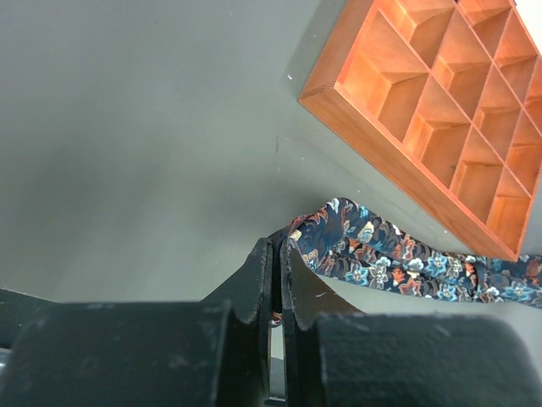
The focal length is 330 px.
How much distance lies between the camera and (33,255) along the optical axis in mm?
197

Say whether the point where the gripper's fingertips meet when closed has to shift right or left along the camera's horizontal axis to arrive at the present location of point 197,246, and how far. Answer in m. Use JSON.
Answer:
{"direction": "left", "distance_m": 0.059}

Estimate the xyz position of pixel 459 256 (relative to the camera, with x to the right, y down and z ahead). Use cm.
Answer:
(23.2, 6.6, 41.4)

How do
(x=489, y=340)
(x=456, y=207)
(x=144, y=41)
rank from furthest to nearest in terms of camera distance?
(x=456, y=207) → (x=144, y=41) → (x=489, y=340)

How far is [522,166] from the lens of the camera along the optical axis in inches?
17.67

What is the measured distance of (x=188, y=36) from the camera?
0.788 feet

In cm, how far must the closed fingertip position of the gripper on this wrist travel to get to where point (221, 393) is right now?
11.3

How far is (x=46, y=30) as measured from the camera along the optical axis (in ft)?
0.646

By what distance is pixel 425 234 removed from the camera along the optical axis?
39.0cm

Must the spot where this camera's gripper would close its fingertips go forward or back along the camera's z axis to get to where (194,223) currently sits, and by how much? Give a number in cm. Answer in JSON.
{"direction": "forward", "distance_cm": 9.8}

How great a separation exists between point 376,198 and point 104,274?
25.9cm

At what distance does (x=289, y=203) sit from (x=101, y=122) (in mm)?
156

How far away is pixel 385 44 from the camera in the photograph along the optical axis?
0.984ft

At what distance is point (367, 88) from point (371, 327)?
333mm

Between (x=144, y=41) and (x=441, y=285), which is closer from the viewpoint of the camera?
(x=144, y=41)

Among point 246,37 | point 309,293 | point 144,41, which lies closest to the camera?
point 309,293

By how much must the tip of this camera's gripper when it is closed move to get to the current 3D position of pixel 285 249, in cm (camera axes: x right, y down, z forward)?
(0.3, -0.2, -2.1)

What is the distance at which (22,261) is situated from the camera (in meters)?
0.194

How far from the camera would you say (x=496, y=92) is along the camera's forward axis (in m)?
0.408

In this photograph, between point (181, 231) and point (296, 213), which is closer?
point (181, 231)

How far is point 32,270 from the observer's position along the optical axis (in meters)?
0.197

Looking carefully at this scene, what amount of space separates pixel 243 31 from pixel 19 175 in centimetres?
18.7

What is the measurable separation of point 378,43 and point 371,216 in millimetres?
159

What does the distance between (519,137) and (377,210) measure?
0.275m

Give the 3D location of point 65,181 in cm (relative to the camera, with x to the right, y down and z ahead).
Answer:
(-13.1, -1.4, 20.4)

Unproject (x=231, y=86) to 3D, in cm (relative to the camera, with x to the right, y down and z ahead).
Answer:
(-3.4, -9.2, 25.9)

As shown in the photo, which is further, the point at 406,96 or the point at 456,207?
the point at 456,207
